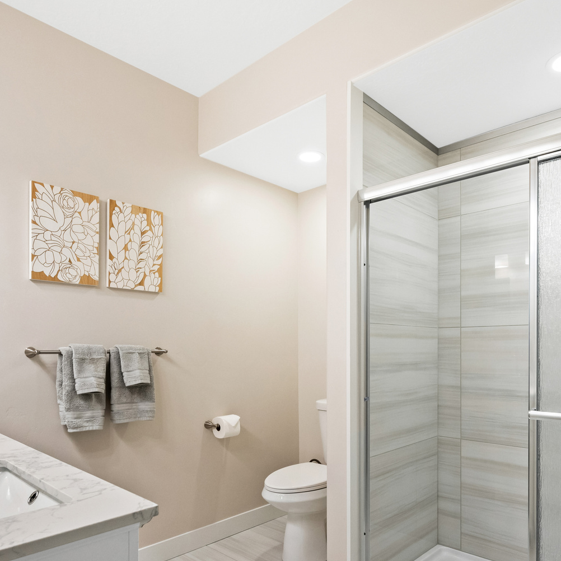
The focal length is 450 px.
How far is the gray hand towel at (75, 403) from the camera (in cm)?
210.2
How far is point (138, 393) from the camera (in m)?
2.256
